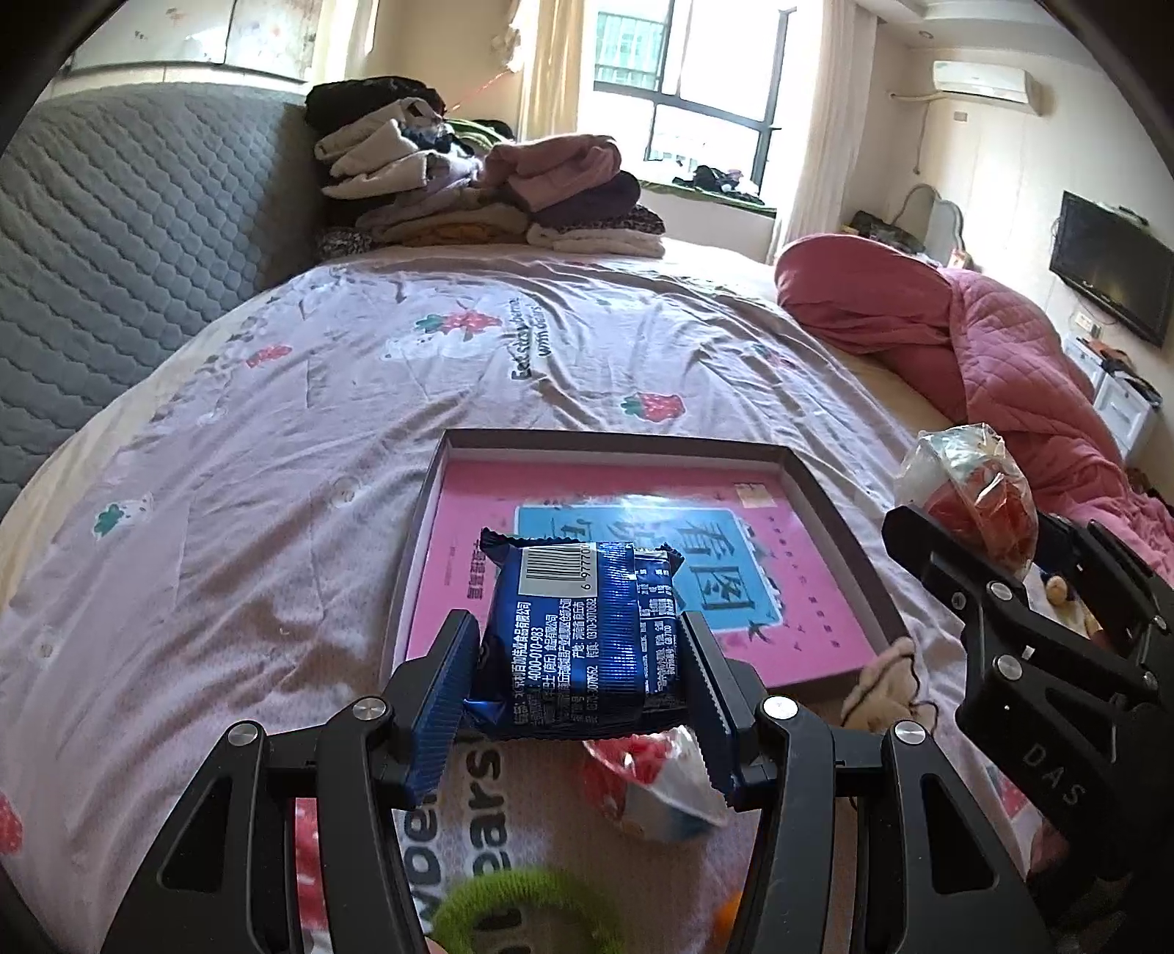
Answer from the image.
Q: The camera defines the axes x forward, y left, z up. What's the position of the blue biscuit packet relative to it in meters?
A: (0.112, 0.000, -0.032)
